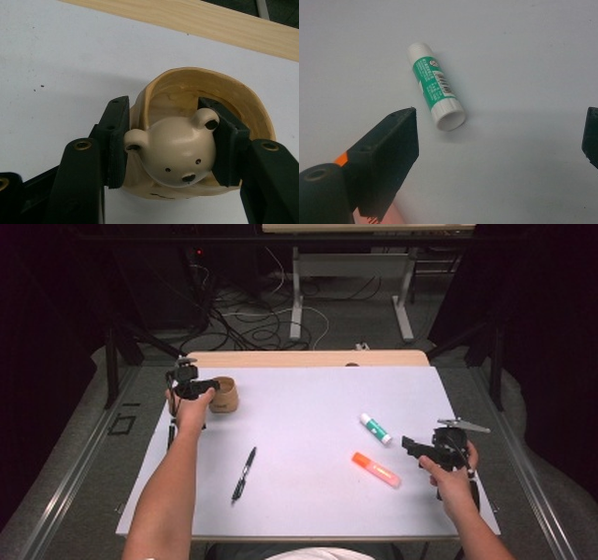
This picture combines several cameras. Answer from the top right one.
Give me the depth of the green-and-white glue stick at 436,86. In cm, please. 17.6 cm
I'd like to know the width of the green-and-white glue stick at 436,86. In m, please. 0.023 m
